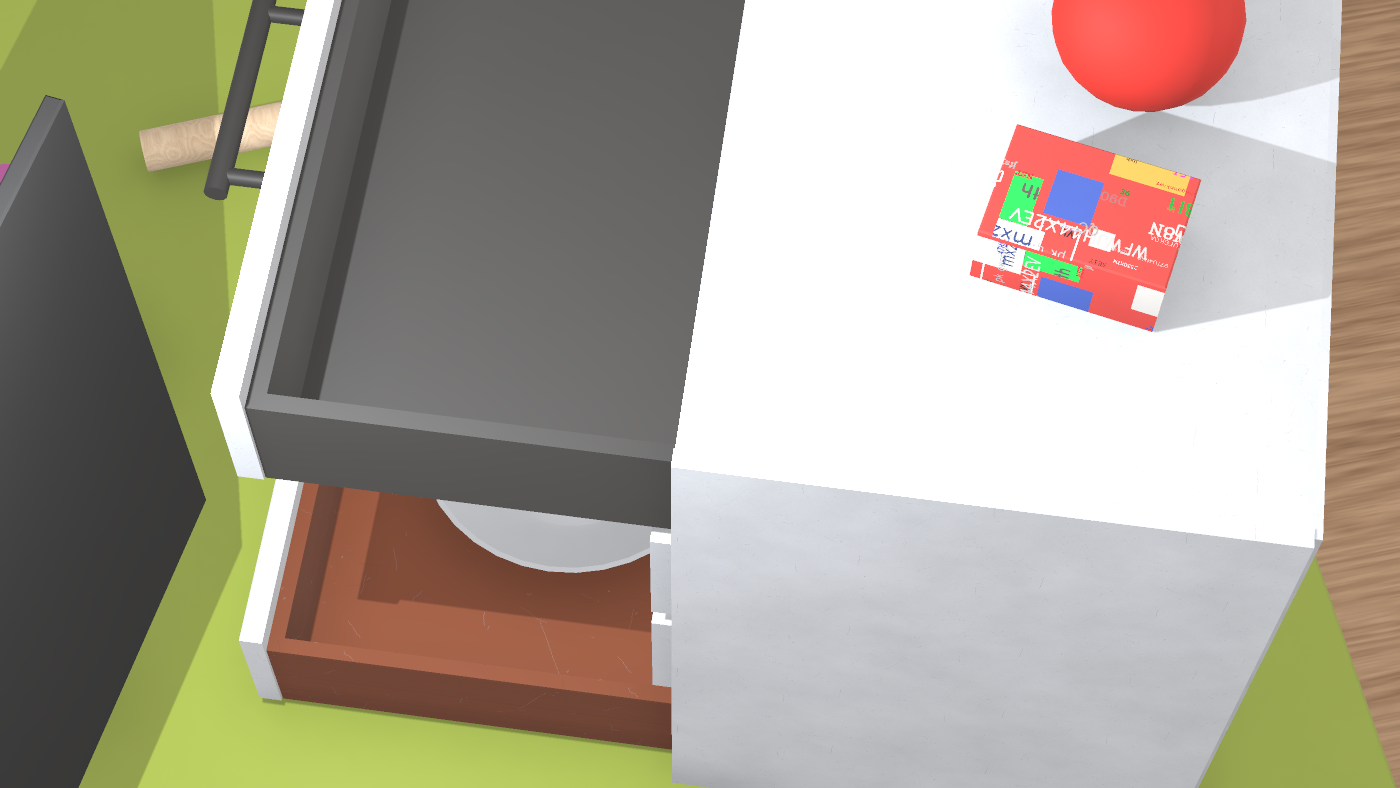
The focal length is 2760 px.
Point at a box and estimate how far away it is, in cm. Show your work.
Pixel: (1084, 227)
Edge pixels: (990, 198), (1176, 255)
Size in the image = √((1176 - 990)² + (255 - 198)²) = 195 px
True size ≈ 8.0 cm
Distance = focal length × true size / size in the image = 2760 × 8.0 / 195 = 113.2 cm
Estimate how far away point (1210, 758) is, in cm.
134.5
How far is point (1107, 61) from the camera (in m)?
1.161
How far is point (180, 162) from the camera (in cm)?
163.1
